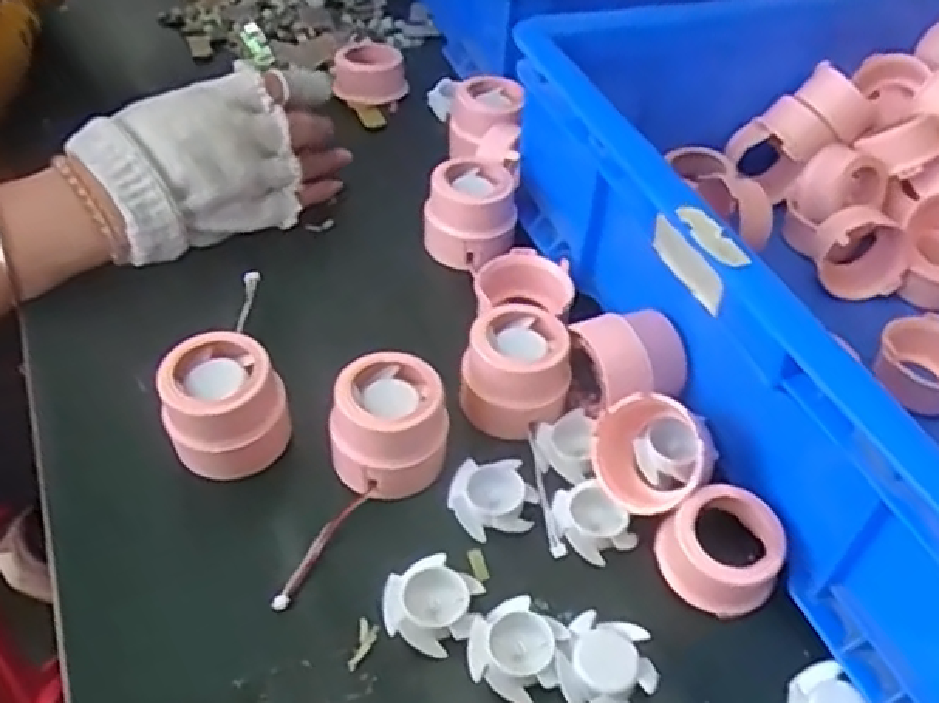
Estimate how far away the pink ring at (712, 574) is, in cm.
39.3
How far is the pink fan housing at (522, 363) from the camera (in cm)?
44.6
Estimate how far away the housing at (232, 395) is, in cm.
41.1
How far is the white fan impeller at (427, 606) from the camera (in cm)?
36.8
